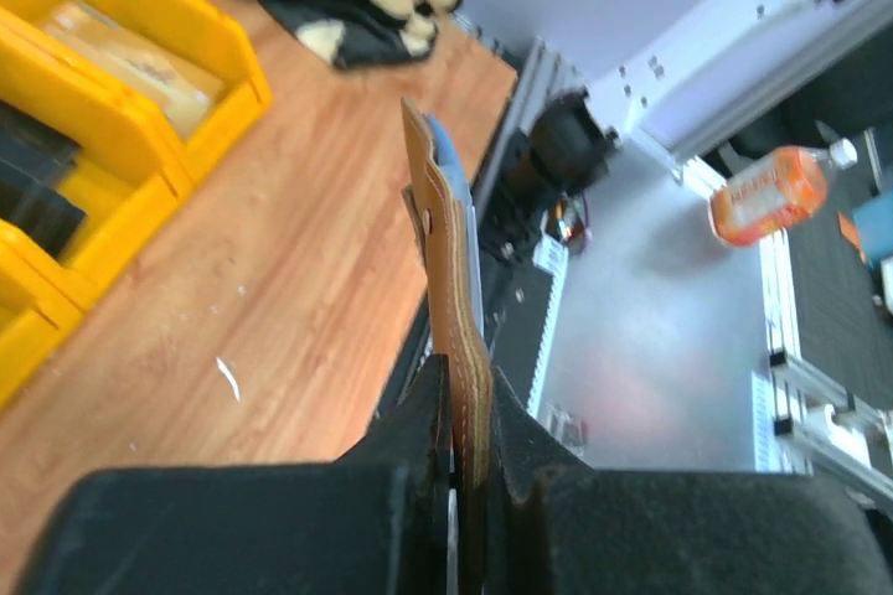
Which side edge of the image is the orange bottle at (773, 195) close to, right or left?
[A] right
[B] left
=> [A]
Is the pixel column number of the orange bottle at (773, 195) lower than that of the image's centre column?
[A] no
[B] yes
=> [A]
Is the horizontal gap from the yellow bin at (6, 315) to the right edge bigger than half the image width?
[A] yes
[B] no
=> [A]
